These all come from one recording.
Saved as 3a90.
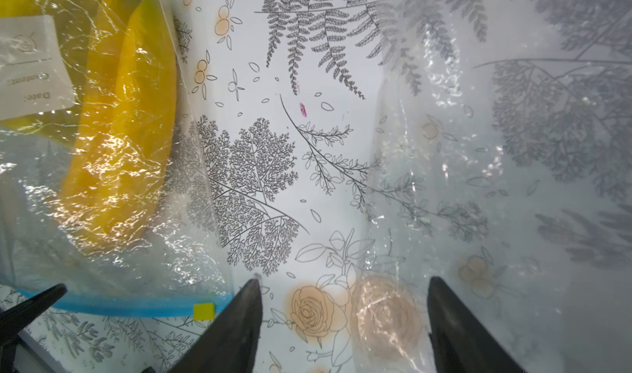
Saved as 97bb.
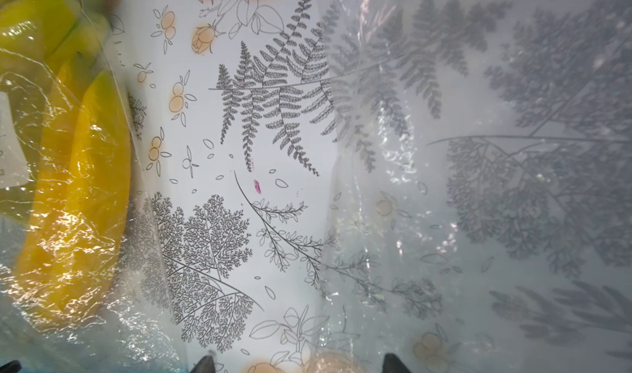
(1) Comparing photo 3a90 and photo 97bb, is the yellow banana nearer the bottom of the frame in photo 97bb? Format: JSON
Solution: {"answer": "yes"}
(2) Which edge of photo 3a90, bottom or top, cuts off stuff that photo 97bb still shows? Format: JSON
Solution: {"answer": "top"}
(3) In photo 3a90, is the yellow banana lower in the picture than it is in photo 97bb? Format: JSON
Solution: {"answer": "no"}
